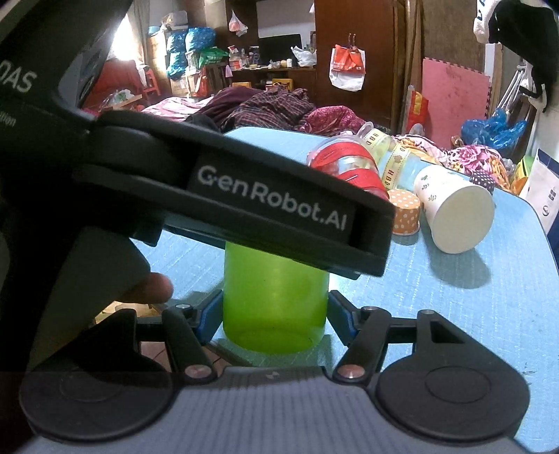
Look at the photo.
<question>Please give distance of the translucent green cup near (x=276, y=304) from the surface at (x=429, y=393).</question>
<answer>0.08 m.</answer>
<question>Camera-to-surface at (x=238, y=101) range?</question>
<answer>1.22 m.</answer>
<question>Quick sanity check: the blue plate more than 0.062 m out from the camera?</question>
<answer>Not in frame.</answer>
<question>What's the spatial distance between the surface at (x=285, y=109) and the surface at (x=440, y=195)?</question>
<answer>1.20 m.</answer>
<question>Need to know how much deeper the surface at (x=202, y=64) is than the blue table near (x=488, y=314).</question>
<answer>2.33 m.</answer>
